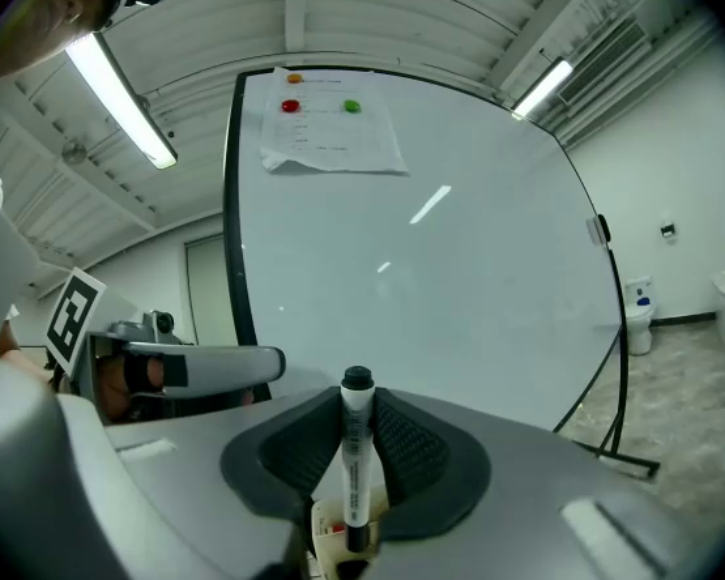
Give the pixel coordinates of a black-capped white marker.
(354, 464)
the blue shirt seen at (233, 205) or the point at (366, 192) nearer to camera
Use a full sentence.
I can't see the blue shirt here.
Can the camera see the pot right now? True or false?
False
